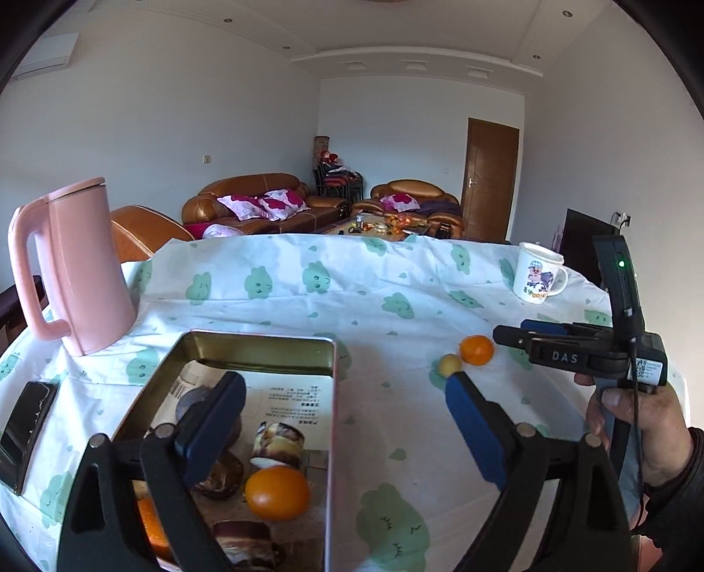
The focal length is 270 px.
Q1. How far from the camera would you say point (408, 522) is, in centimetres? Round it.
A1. 13cm

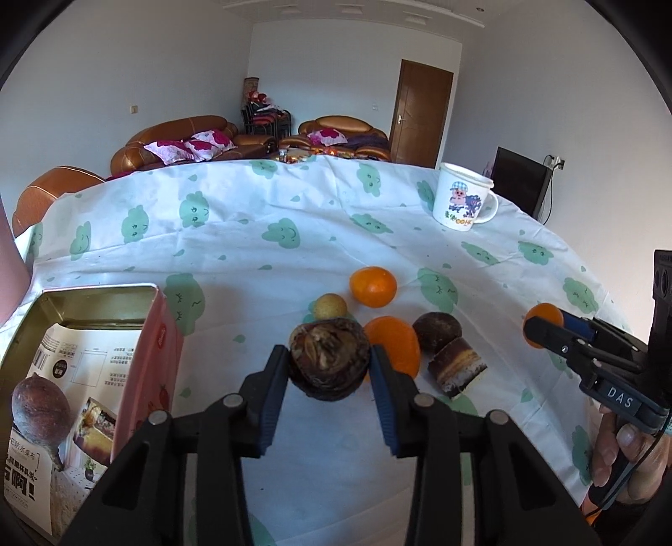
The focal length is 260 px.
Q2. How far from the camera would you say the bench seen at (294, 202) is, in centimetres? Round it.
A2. 36cm

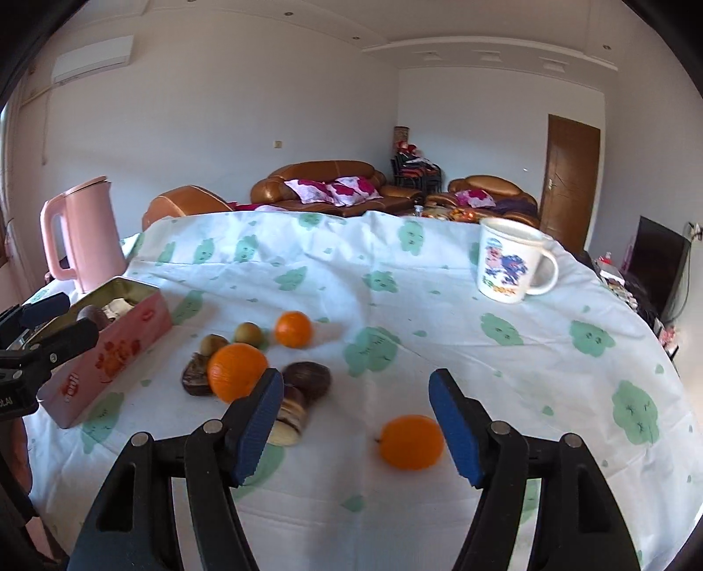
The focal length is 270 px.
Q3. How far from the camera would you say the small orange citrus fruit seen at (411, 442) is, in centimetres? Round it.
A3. 14cm

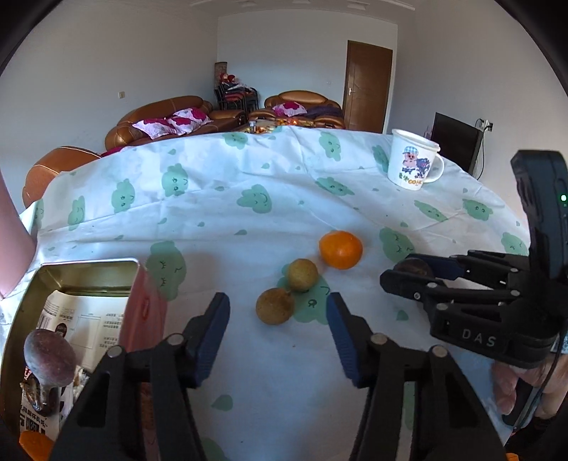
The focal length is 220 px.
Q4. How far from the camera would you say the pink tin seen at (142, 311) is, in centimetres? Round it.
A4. 11cm

